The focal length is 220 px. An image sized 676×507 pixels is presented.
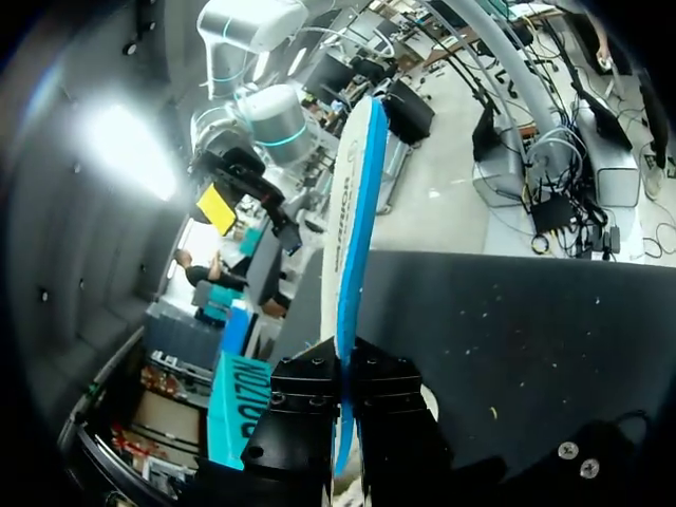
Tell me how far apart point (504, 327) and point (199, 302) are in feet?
6.420

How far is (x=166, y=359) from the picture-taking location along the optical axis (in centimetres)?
239.8

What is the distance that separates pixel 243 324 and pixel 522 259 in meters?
1.432

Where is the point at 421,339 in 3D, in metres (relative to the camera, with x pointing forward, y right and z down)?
(0.249, 0.093, 0.096)

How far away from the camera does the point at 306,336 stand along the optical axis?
0.496 meters

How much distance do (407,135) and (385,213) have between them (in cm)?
83.5

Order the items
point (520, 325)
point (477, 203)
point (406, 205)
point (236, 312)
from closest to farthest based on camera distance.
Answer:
1. point (520, 325)
2. point (477, 203)
3. point (236, 312)
4. point (406, 205)

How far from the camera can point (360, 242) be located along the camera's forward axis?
8.2 cm

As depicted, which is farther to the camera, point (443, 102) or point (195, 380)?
point (195, 380)

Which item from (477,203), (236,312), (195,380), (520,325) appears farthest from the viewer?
(195,380)

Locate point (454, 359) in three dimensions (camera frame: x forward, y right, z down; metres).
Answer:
(0.201, 0.117, 0.106)

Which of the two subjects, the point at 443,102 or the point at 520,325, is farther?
the point at 443,102

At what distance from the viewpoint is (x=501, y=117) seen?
715mm

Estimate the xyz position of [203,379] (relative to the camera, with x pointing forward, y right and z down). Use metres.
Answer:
(2.599, -2.221, 1.865)

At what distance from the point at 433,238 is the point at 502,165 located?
2.136 feet

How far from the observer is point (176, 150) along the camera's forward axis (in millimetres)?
2700

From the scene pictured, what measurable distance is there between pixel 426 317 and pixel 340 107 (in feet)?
7.323

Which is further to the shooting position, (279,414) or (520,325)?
(520,325)

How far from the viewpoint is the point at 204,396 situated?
252.1cm

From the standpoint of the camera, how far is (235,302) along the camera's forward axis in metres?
1.473

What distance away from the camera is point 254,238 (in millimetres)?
2551

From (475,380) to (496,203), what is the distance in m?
0.946

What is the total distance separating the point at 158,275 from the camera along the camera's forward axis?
146.69 inches
